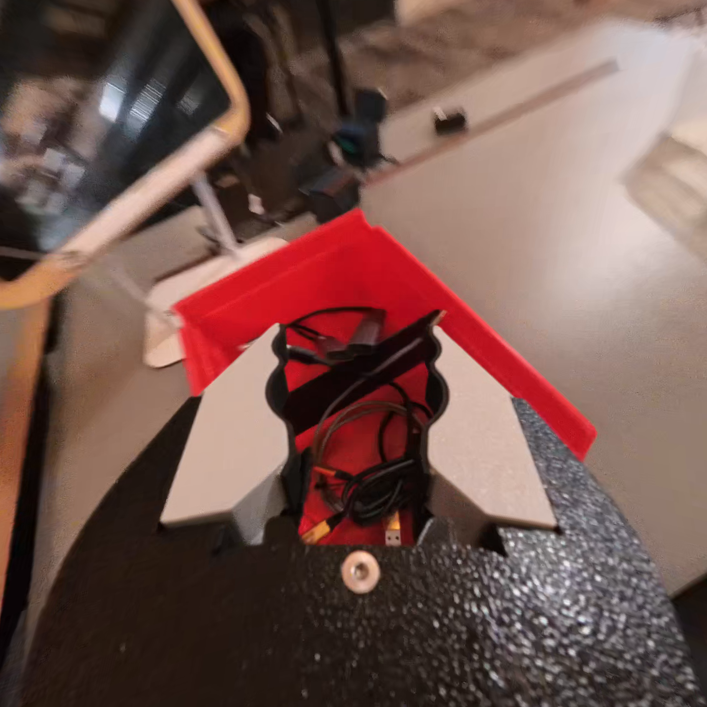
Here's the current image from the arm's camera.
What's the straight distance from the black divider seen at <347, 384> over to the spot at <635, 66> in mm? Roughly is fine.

792

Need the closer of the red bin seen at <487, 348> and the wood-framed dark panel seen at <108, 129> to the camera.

red bin

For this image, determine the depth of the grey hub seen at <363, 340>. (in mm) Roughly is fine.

242

